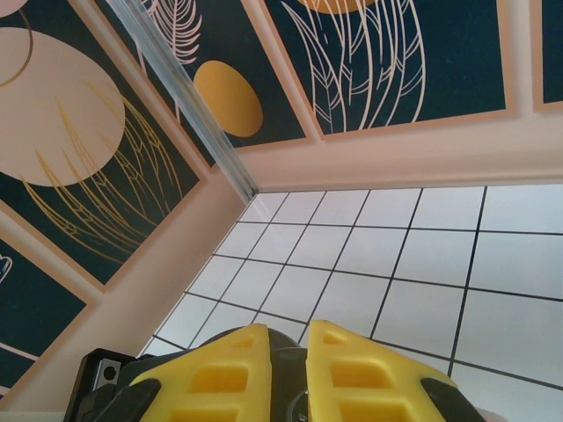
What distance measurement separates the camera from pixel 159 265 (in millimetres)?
738

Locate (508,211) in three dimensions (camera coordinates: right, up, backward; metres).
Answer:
(0.330, 0.005, -0.501)

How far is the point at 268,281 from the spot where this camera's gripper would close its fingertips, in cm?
53.8

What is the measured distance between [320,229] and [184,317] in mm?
308

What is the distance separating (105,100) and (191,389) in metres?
0.709

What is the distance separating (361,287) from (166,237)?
1.443 feet

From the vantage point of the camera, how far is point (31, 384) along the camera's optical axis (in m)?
0.563

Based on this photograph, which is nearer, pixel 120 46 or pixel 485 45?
pixel 485 45

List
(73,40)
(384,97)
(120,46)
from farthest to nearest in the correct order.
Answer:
(120,46) → (73,40) → (384,97)

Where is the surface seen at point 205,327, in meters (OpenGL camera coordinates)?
(-0.133, -0.198, -0.609)

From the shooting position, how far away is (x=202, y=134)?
2.653 feet

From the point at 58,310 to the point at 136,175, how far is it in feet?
0.929

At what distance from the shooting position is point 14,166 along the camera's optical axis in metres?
0.545

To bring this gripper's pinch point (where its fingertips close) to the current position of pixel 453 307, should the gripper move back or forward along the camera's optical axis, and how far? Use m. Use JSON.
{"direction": "forward", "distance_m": 0.343}

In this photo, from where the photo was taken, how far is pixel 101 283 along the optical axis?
64.9 cm

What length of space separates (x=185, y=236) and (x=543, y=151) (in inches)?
26.82

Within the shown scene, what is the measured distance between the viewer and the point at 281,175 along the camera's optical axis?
842 millimetres

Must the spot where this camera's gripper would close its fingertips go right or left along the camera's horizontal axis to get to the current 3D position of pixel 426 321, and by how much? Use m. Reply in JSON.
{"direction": "right", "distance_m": 0.182}

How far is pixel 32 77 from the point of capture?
561 mm

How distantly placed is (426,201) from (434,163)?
0.254 ft

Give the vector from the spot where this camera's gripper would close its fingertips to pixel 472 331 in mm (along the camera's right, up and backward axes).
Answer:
(223, -103, -311)

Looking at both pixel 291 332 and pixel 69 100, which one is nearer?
pixel 291 332

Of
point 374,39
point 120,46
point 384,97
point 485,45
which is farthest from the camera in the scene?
point 120,46

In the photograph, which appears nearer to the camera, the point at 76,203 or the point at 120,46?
the point at 76,203

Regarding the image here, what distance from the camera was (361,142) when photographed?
65.9cm

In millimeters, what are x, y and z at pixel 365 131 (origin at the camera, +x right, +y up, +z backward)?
(154, 152, -635)

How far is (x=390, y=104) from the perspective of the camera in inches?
22.59
